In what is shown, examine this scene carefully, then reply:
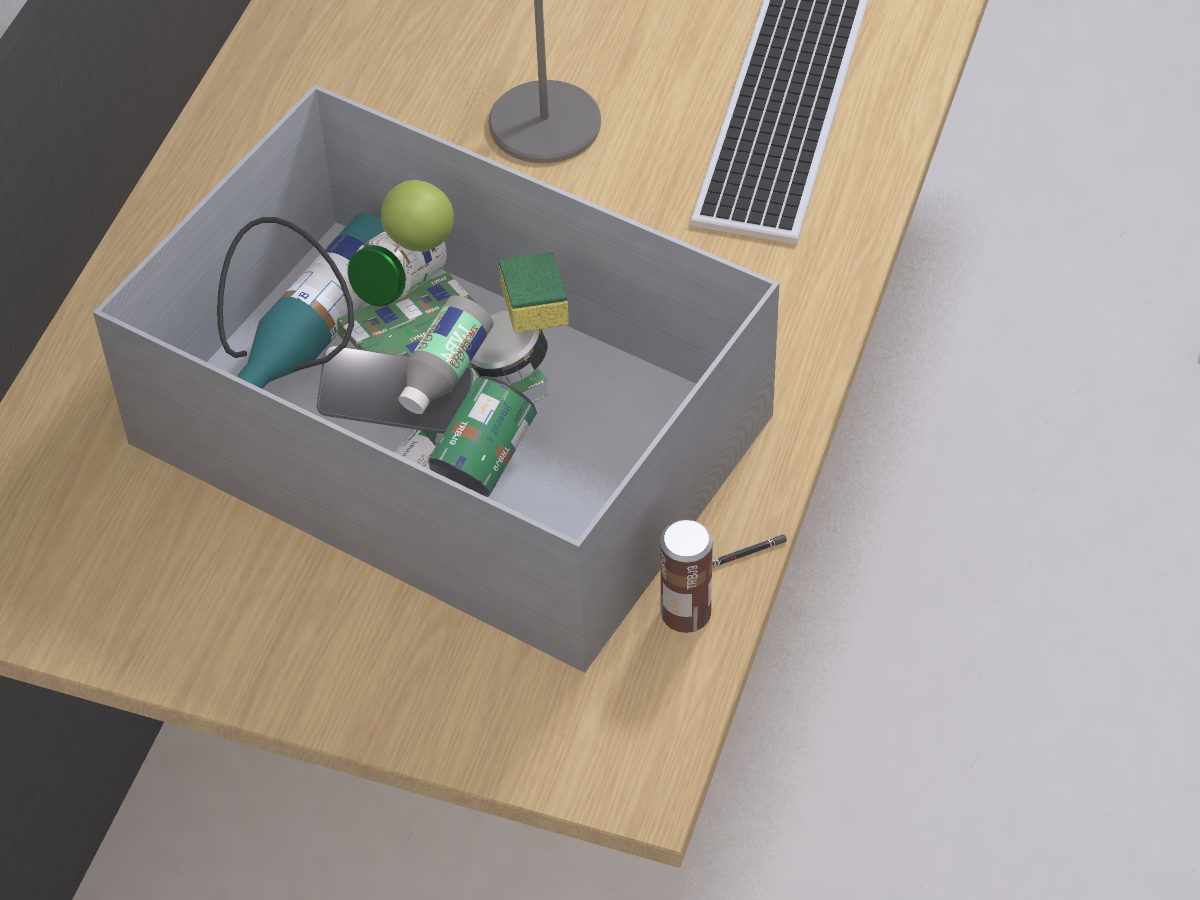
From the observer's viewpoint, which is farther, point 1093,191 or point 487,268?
point 1093,191

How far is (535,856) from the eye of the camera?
3.44 m

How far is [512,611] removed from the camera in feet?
8.53

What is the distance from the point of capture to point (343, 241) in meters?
2.89

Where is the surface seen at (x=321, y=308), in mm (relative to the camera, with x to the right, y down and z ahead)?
(-314, -159, 2837)

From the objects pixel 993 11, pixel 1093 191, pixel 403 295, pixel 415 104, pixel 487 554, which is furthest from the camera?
pixel 993 11

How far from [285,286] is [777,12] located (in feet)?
2.44

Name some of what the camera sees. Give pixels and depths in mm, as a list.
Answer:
- bottle (308,309): 2830 mm

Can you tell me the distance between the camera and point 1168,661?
11.873 ft

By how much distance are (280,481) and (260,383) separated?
0.17 m

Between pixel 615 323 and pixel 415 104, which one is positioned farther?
pixel 415 104

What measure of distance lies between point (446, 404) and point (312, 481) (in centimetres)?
16.5

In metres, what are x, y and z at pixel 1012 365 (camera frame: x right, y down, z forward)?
(0.651, -0.133, 3.973)

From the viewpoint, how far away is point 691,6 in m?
3.25

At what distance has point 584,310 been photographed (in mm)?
2863

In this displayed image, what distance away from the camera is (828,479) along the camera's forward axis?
3.84 metres

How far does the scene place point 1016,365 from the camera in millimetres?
3973

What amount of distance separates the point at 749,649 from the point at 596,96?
84.9 centimetres
